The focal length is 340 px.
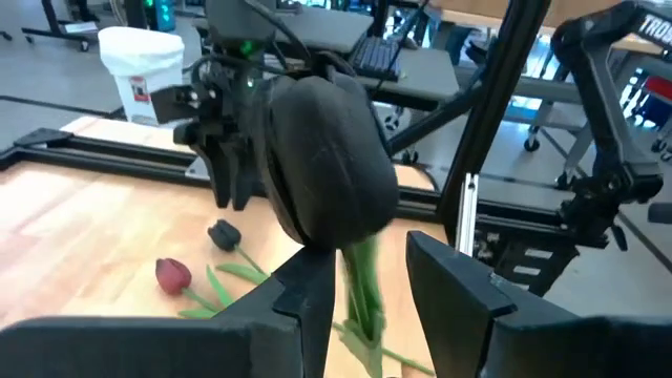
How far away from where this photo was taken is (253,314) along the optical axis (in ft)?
0.194

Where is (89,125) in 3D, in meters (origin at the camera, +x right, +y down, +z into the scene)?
(-0.527, -0.142, 0.712)

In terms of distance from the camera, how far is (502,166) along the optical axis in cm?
235.4

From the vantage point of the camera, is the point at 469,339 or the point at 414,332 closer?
the point at 469,339

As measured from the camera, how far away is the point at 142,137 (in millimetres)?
710

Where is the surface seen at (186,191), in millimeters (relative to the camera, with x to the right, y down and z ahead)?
(-265, -1, 588)

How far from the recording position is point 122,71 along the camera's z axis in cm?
210.2

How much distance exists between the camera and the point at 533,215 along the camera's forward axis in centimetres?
59.5

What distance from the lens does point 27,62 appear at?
3.319m

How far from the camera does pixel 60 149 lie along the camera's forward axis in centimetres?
61.6

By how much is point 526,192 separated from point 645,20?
1.839m

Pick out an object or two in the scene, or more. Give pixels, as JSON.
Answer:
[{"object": "near-black tulip", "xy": [328, 158]}]

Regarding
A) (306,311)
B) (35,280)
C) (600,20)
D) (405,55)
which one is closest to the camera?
(306,311)

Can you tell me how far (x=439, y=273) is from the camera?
7.8cm

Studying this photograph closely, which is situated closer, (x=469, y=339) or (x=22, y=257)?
(x=469, y=339)

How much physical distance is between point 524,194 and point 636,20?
1.814m

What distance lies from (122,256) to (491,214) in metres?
0.579

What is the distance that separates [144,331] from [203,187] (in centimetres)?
60.2
